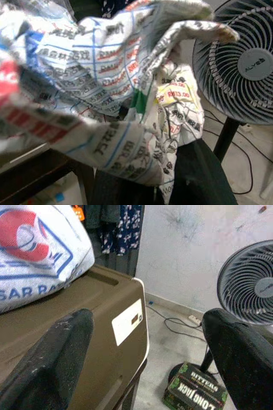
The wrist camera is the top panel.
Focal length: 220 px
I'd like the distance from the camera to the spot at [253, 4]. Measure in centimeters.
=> 37.0 cm
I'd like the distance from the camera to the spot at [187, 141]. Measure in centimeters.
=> 6.5 cm
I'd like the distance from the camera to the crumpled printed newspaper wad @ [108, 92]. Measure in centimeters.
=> 6.3 cm
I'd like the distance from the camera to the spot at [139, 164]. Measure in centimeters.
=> 6.0 cm
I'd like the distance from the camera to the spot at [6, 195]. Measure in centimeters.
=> 41.7 cm
